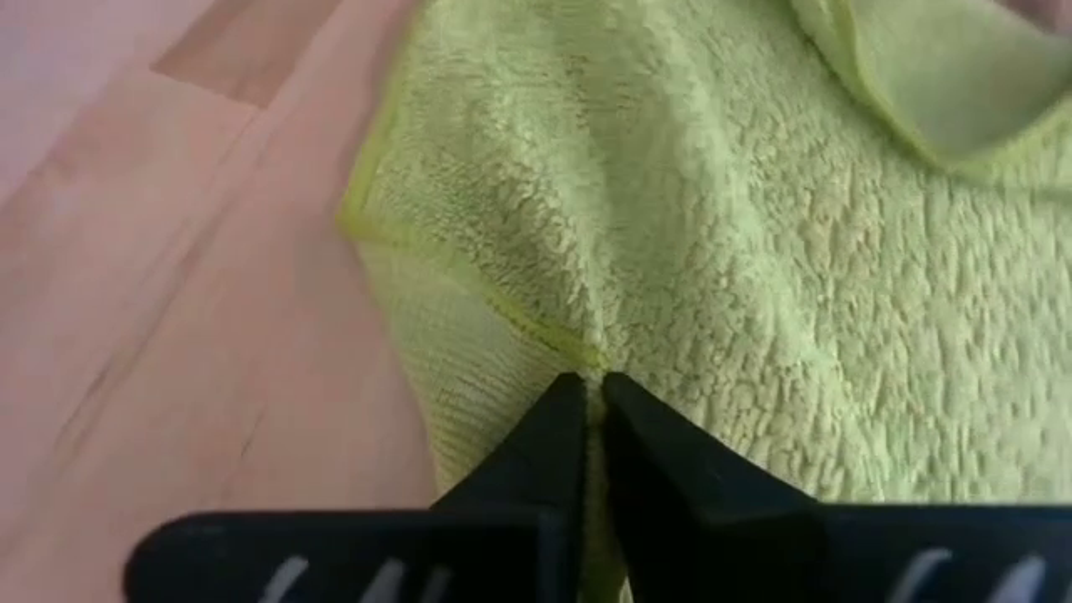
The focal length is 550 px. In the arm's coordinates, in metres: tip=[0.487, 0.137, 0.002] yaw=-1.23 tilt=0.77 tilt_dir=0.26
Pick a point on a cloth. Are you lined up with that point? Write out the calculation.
Cloth: at (577, 362)
Where the gripper would land if lowered straight down: (590, 396)
Gap right in the picture ≈ -0.003 m
Gap up in the picture ≈ 0.006 m
Picture right, in the arm's axes = (cos(yaw), sin(yaw)) = (cos(-1.23), sin(-1.23)) = (0.334, -0.942)
Picture up, in the arm's axes = (-sin(yaw), cos(yaw)) = (0.942, 0.334)
Move = gap right × picture right + gap up × picture up = -0.003 × (0.334, -0.942) + 0.006 × (0.942, 0.334) = (0.005, 0.005) m
New position = tip + move = (0.487, 0.137) + (0.005, 0.005) = (0.492, 0.142) m
Length of the move = √(0.005² + 0.005²) = 0.007 m
Lined up (within 0.02 m)? 0.007 < 0.02, so yes
